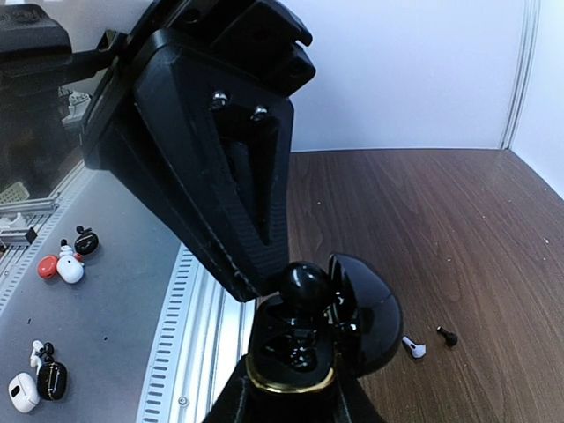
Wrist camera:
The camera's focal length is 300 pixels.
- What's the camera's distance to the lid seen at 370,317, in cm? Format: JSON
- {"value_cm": 7.9}
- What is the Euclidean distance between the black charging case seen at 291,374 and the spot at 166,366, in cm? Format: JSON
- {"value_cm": 31.1}
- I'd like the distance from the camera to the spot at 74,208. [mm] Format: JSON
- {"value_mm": 568}
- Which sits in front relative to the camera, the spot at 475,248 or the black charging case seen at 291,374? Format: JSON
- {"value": "black charging case seen at 291,374"}
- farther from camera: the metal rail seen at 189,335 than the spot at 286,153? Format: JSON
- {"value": true}
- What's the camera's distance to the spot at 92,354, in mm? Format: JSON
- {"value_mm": 302}
